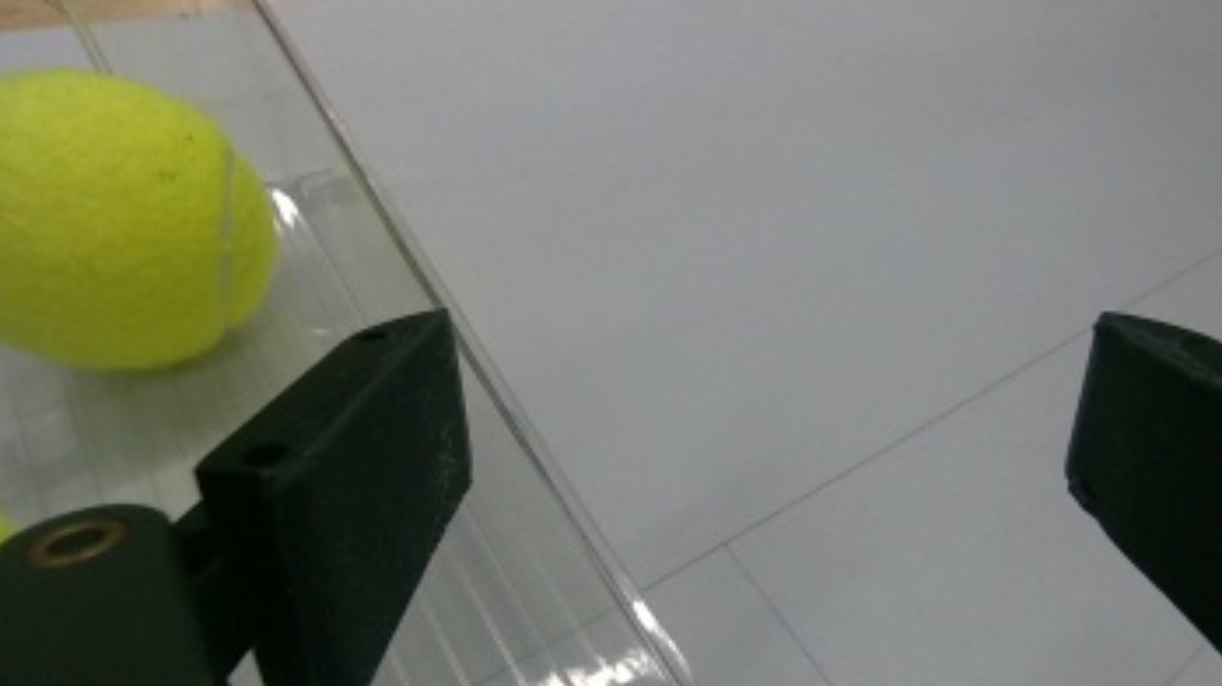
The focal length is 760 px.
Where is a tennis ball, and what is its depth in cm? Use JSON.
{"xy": [124, 218], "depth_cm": 15.4}
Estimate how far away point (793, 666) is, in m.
0.18
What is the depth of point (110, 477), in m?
0.17
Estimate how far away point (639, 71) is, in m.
0.32
